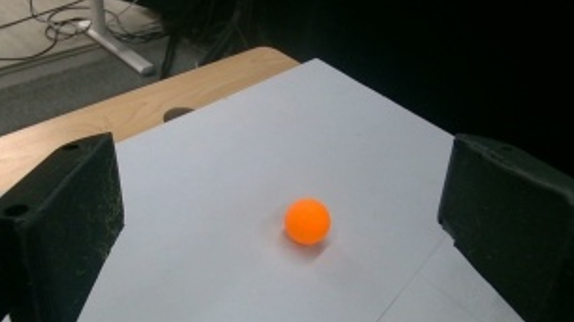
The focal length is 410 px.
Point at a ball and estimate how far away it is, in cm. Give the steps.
Position in the image: (307, 221)
Edges: (307, 198), (307, 245)
Apparent size = 245 - 198 = 47 px
Real size ≈ 4.0 cm
Depth = focal length * real size / apparent size = 410 * 4.0 / 47 = 34.9 cm
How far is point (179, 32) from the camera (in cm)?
202.8
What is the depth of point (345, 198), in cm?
42.1
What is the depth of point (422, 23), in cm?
118.5
